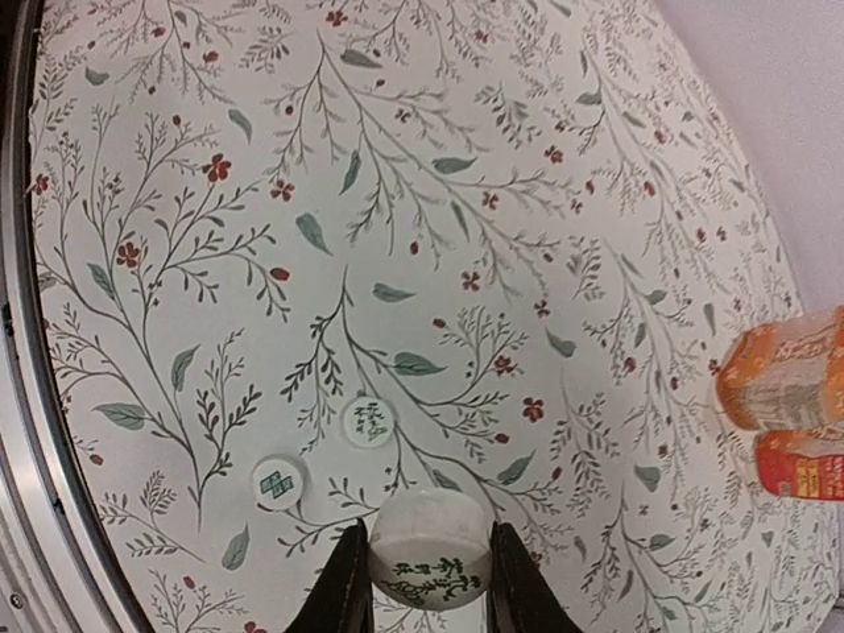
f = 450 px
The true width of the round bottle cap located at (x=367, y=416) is 28 mm.
